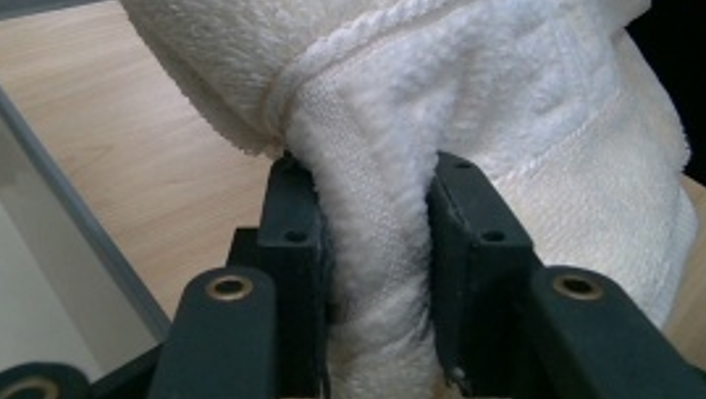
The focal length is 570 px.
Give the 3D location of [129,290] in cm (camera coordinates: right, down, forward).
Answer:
(-8.2, 3.3, 20.5)

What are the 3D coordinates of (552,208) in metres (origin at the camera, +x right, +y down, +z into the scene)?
(0.040, 0.002, 0.118)

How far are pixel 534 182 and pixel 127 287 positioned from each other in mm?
153

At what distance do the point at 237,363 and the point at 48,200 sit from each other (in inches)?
8.79

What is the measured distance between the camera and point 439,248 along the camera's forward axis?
89 millimetres

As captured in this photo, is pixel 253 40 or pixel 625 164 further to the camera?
pixel 625 164

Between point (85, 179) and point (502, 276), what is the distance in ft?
1.095

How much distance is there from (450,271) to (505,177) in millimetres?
36

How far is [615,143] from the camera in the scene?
151mm

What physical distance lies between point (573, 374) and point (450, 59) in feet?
0.179

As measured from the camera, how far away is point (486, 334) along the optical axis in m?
0.081

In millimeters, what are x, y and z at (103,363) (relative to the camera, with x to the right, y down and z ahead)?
(-117, 77, 263)

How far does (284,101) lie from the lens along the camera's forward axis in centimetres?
8.7

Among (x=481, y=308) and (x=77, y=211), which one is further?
(x=77, y=211)

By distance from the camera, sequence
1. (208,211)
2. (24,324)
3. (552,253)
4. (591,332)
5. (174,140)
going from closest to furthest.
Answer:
(591,332) < (552,253) < (24,324) < (208,211) < (174,140)

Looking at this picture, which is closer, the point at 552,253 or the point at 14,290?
the point at 552,253

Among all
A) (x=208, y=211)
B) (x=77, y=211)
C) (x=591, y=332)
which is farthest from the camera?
(x=208, y=211)

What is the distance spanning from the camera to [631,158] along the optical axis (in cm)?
15.2

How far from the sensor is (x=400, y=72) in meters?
0.089

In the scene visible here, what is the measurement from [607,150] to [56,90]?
15.30 inches

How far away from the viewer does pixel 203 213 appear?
1.157 feet

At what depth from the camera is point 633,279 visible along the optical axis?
119mm

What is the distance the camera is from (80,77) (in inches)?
16.53
